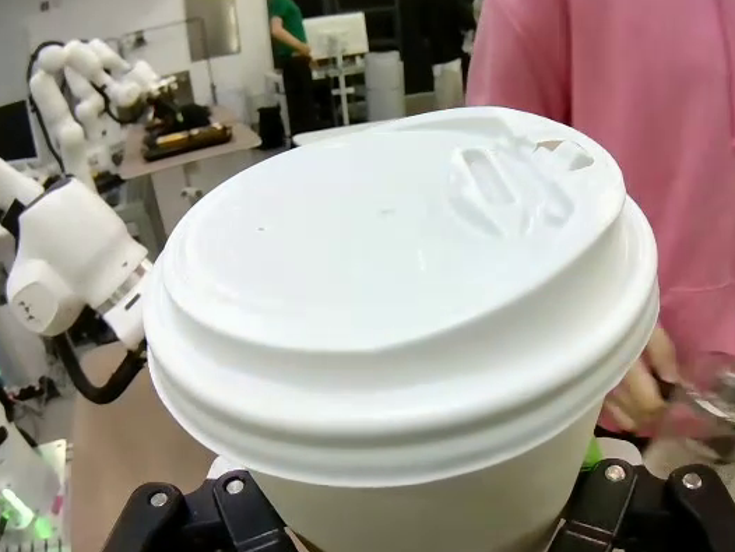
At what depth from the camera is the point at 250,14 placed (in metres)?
5.416

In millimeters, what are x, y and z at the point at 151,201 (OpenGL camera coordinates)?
(-944, 319, -2070)

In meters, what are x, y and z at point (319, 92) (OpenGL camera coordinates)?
(-0.480, 1.768, -4.702)

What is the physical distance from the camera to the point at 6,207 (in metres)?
0.518

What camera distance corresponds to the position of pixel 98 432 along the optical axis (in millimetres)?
690

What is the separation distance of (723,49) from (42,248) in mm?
651

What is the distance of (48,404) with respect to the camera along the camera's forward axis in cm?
216.9

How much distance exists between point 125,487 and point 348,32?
188.74 inches

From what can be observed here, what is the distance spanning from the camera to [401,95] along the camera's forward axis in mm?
4717

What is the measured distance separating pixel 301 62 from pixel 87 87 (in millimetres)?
2084

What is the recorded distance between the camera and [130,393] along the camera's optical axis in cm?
76.3

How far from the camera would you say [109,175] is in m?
2.319

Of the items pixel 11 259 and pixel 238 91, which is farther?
pixel 238 91

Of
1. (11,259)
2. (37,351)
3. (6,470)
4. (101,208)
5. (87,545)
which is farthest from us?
(37,351)

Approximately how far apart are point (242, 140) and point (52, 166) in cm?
140.5

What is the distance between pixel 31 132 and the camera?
2377 millimetres

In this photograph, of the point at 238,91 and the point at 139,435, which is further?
the point at 238,91
